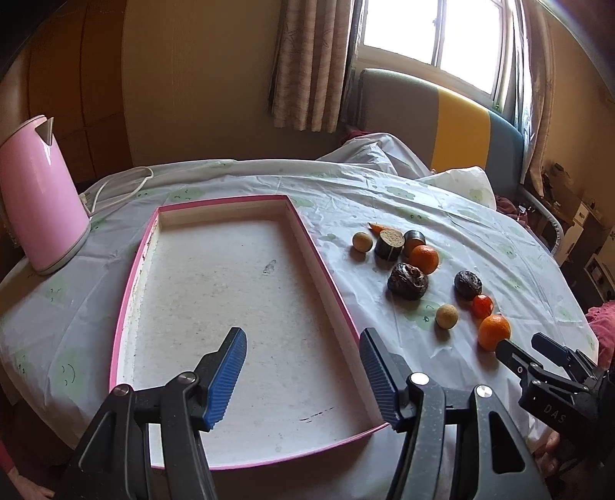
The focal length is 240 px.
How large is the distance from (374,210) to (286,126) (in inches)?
35.00

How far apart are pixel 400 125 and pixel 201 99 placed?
108.2 cm

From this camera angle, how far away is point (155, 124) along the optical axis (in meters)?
1.089

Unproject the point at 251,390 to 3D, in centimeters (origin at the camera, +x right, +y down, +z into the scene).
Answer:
(-3.8, 9.2, 15.8)

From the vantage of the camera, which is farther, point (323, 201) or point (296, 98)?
point (296, 98)

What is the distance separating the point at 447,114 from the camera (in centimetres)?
82.2

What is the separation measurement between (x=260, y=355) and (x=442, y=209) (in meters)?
0.447

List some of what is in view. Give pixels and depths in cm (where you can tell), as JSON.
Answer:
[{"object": "pink kettle", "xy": [39, 200]}, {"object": "pink tray", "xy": [134, 269], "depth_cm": 19.5}]

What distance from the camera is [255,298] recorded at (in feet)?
0.735

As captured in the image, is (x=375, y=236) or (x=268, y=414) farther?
(x=375, y=236)

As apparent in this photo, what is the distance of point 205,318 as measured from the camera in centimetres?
19.9

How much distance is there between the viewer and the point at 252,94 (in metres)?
0.990

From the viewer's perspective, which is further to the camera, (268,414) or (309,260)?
(309,260)

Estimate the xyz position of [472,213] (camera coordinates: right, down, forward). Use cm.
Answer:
(40.4, -13.1, 44.4)

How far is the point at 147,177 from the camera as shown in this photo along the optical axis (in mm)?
385

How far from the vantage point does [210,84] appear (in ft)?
3.108

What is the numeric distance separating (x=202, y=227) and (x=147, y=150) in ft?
4.924

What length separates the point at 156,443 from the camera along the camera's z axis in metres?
0.112
